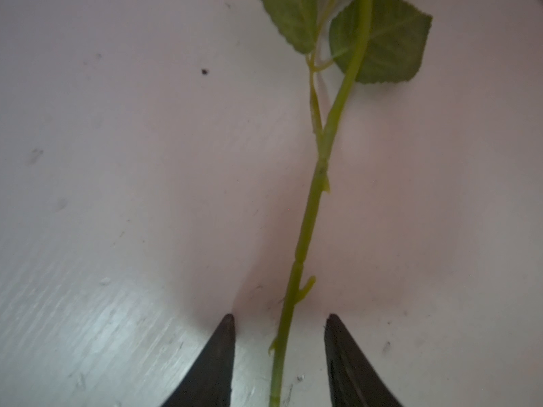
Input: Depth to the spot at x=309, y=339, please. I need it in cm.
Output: Approximately 10.2 cm.
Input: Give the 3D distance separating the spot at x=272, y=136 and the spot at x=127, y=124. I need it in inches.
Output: About 2.0 in.
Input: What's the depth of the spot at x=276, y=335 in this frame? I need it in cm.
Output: 9.9 cm, roughly.
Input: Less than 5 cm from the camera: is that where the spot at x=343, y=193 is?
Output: no
